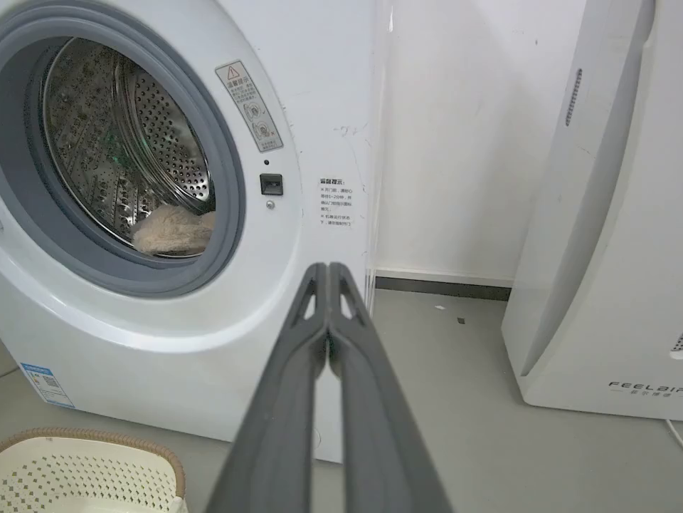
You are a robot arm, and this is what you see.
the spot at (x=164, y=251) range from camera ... 51cm
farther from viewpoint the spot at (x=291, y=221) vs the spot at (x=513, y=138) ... The spot at (x=513, y=138)
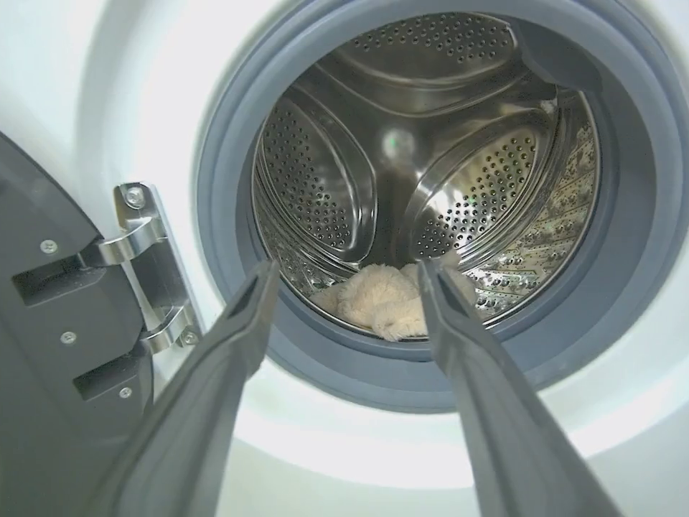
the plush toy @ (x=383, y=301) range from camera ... 41cm
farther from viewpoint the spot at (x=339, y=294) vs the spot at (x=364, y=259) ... The spot at (x=364, y=259)
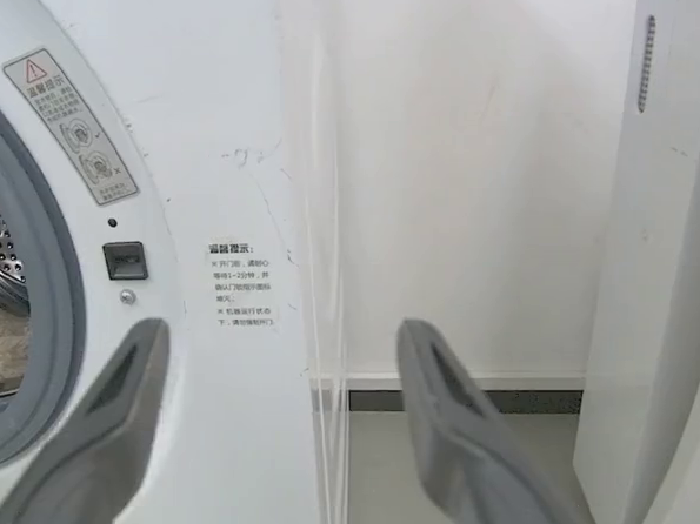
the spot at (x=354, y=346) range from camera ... 90cm
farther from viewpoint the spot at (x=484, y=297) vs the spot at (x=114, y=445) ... The spot at (x=484, y=297)
